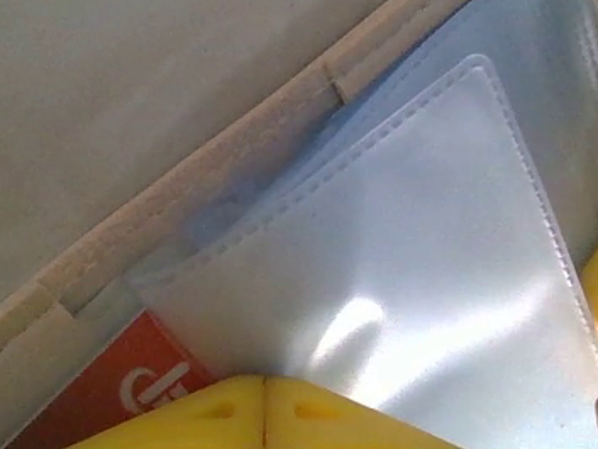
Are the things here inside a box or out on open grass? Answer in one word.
Box
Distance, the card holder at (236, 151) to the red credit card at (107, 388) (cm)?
approx. 3.4 cm
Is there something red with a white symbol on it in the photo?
Yes, there is.
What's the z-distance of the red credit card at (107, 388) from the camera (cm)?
approx. 8.3 cm
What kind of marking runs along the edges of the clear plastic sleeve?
A dashed, stitch-like line of small embossed marks runs along its edges.
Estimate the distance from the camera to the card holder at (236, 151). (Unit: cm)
approx. 8.6 cm
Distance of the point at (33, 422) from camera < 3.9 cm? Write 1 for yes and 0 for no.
0
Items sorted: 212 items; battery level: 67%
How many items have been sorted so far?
So far, 212 items have been sorted.
